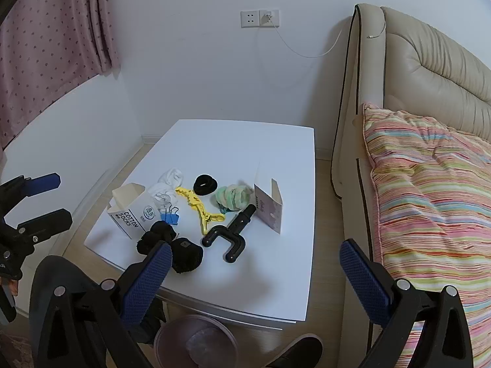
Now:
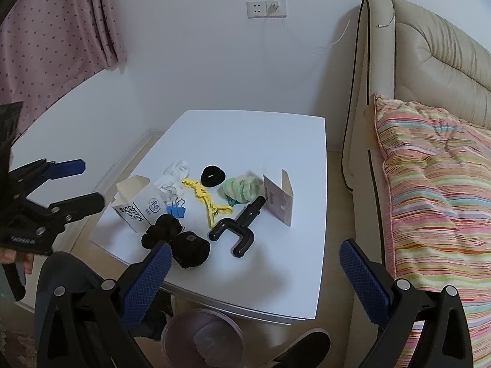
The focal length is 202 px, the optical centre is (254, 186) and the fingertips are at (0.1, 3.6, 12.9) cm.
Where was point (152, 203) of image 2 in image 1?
[146, 210]
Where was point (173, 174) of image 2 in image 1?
[167, 182]
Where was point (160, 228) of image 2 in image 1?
[155, 234]
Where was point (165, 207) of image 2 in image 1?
[159, 214]
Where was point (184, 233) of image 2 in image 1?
[178, 240]
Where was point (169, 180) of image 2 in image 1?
[163, 188]
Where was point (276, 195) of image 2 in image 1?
[266, 203]
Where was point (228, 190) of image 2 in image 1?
[220, 198]
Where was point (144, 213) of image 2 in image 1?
[139, 220]
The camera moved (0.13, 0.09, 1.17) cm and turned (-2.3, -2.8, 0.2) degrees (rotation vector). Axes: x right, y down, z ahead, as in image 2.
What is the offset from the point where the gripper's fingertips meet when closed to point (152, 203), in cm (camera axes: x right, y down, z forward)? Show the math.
Match in image 1: (146, 210)
Lens distortion: too large to triangulate
Depth ≈ 23.6 cm
Right of the camera ≈ -13.1 cm
Down from the camera ≈ 2.3 cm
Offset = (right, down, depth) − fingertips = (-13.1, 2.3, 23.6) − (0.1, 3.6, 12.9) = (-13.2, -1.3, 10.7) cm
Between the fingers? no
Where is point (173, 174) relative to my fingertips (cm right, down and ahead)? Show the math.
Match in image 1: (167, 182)
Lens distortion: small
With the camera's turn undone = (167, 182) rotated by (2.3, 2.8, -0.2) degrees = (178, 174)
Disparity in x = 178 − 173 = 5 px, too small to triangulate
Depth ≈ 27.9 cm
Right of the camera ≈ -11.9 cm
Down from the camera ≈ -1.7 cm
Offset = (right, down, depth) − fingertips = (-11.9, -1.7, 27.9) − (0.1, 3.6, 12.9) = (-12.0, -5.3, 15.0) cm
Between the fingers? no
